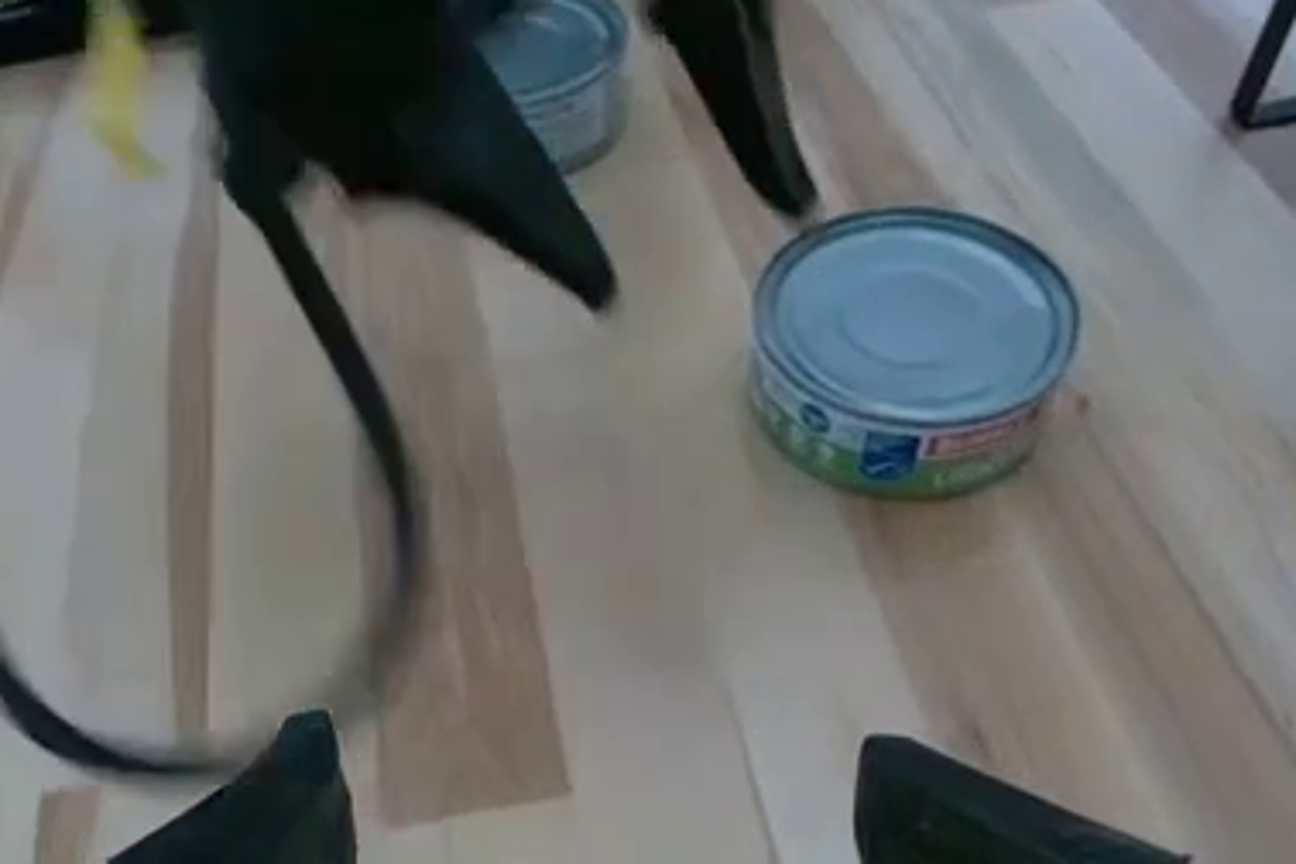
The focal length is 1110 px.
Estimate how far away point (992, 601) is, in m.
0.286
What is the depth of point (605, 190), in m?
0.403
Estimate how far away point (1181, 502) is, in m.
0.296
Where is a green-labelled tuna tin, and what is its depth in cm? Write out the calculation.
Position in the image: (913, 300)
Opposite edges: (756, 353), (1071, 353)
Span in pixels = 1071 - 756 = 315 px
True span ~ 8.1 cm
Distance = focal length * true span / span in pixels = 1110 * 8.1 / 315 = 28.5 cm
